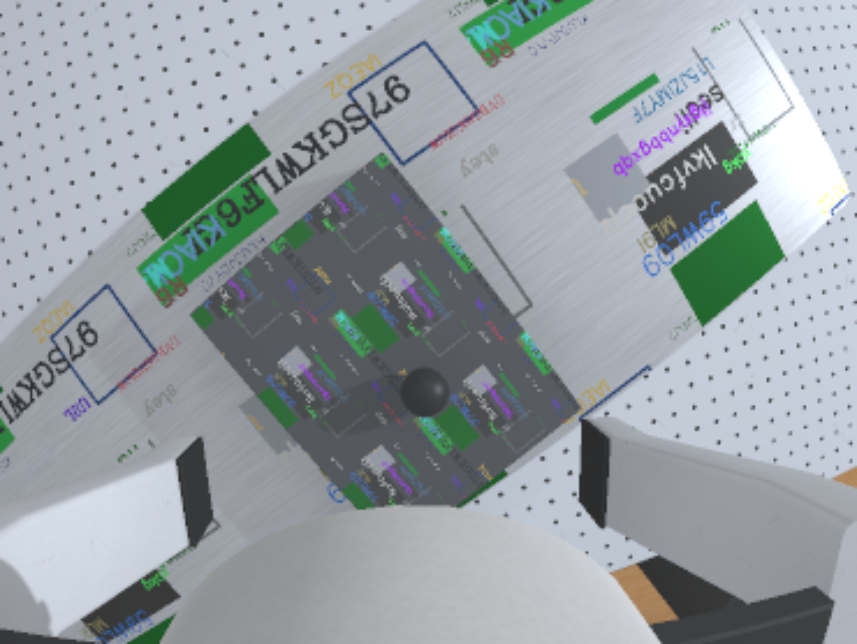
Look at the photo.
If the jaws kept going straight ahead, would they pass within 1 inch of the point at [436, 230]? Nope
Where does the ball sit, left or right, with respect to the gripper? Right
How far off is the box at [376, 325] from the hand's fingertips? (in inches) 6.9 inches
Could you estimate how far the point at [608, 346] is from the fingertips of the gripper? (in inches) 10.1 inches
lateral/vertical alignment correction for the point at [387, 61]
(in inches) 0.0 inches to the left, 6.7 inches up
